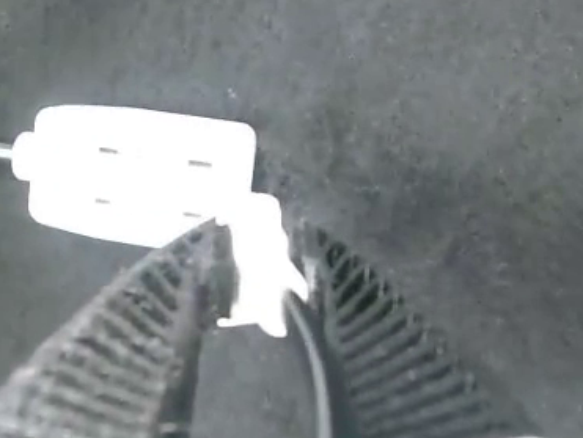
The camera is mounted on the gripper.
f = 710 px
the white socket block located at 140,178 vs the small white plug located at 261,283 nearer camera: the small white plug
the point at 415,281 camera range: 17.8 cm
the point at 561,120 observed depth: 16.8 cm
